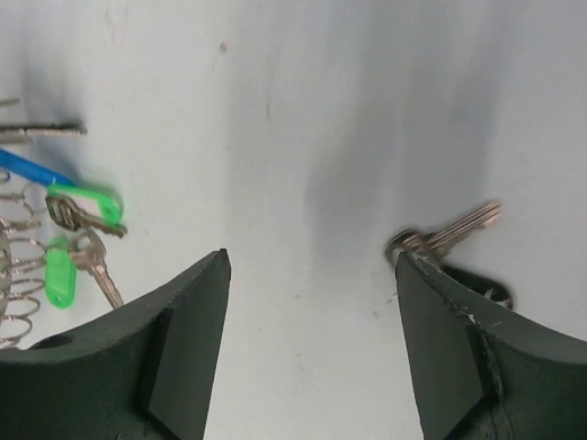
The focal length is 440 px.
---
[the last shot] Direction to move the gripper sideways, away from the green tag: right.
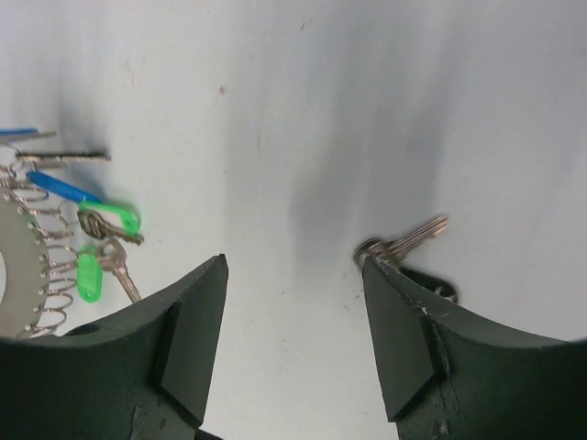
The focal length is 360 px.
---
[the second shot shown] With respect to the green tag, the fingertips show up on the right side of the frame.
